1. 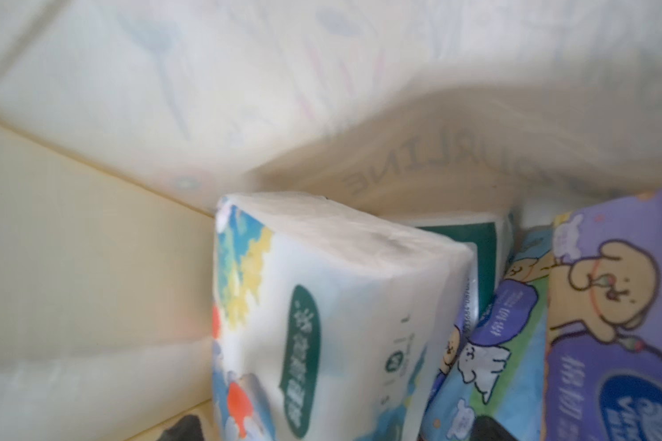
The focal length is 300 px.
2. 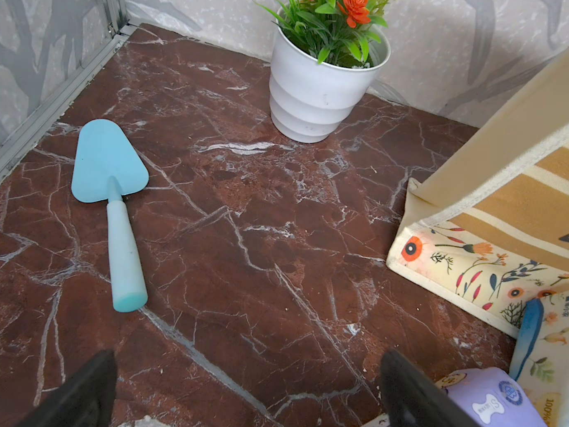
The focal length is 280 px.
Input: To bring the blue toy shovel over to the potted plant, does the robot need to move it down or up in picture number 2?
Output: Up
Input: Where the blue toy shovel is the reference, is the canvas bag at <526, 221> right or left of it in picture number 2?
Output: Right
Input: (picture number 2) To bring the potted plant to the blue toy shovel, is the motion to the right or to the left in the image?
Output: Left
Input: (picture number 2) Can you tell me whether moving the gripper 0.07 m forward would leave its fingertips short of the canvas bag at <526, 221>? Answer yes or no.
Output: Yes
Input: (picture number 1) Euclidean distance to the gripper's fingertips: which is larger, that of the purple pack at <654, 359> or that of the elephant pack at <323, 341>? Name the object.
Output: The purple pack
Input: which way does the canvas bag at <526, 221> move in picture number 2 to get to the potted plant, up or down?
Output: Up
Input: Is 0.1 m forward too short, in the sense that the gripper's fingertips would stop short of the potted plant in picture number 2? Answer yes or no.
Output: Yes
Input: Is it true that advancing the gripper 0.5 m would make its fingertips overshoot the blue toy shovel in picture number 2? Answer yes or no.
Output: Yes
